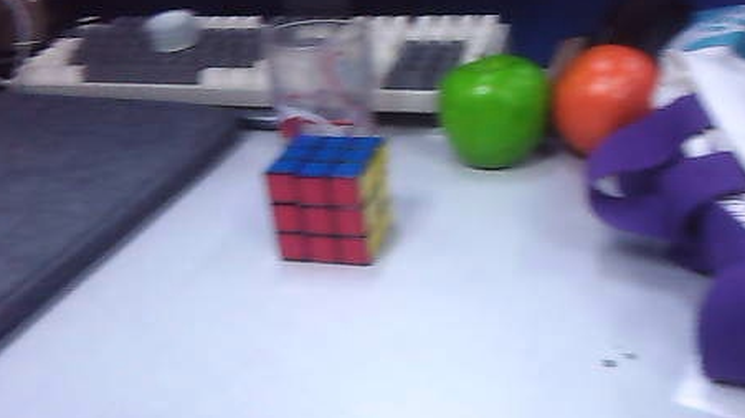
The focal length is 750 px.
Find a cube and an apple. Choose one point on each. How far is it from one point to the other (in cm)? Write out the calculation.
Cube: at (327, 184), depth ≈ 41.2 cm
Apple: at (496, 96), depth ≈ 50.3 cm
Gap in the image plane ≈ 12.5 cm
Depth gap = 50.3 − 41.2 = 9.1 cm
Straight-line distance = √(gap in the image plane² + depth gap²) = √(12.5² + 9.1²) = 15.5 cm
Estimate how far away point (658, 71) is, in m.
0.517
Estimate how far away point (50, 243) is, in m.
0.435
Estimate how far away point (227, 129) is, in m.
0.592
